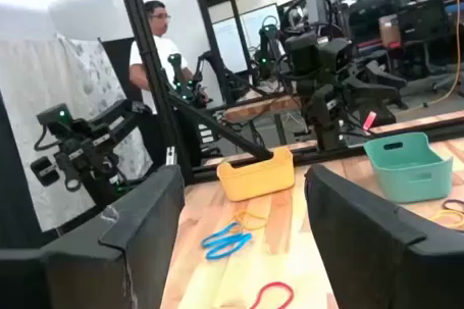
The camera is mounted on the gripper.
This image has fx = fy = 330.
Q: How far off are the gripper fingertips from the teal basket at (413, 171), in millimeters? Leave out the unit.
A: 448
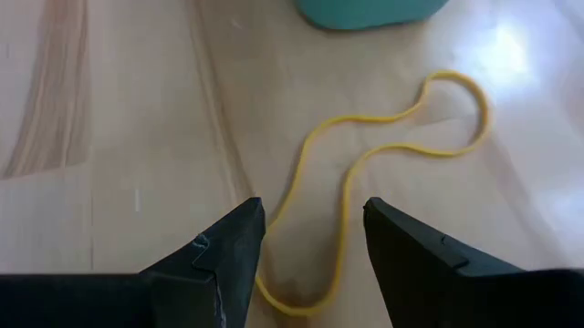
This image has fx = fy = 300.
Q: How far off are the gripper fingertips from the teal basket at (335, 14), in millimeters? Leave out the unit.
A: 98
